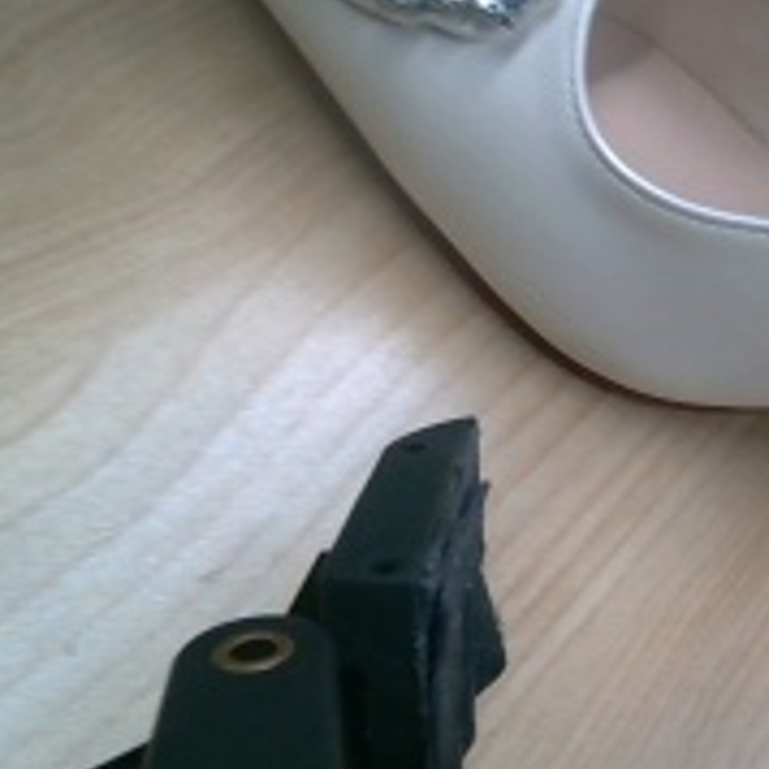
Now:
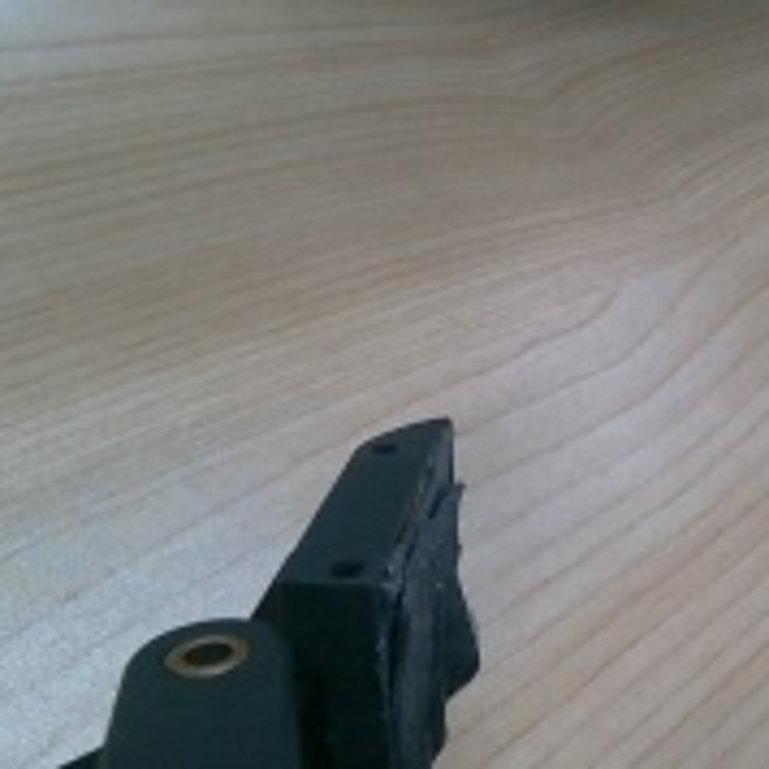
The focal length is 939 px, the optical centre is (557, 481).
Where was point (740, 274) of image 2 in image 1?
[304, 288]
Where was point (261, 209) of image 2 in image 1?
out of view
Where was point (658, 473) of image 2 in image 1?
[159, 627]
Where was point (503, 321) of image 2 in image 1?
out of view
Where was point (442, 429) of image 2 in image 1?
on the gripper
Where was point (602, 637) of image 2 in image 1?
out of view
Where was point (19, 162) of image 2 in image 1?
out of view
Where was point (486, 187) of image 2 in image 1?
out of view
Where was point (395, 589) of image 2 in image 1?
on the gripper
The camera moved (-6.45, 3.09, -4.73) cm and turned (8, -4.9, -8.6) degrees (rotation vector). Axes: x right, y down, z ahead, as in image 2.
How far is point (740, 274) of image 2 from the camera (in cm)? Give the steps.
Match in image 1: (304, 288)
Lens distortion: small
With the camera's turn undone = (304, 288) rotated by (-8, 4.9, 8.6) degrees = (413, 395)
Disparity in x = 413 - 740 = -327 px
Pixels from centre = 413 - 557 = -144 px
Depth = (focal length · move right - pixels from centre · move ahead) / disparity = (939 · (-6.45) - (-144) · (-4.73)) / (-327) = (-6056.55 - 681.12) / (-327) = -6737.67 / (-327) = 20.6 cm
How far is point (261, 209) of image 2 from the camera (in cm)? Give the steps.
Match in image 1: out of view, so can't triangulate
Estimated depth ≈ 16.3 cm
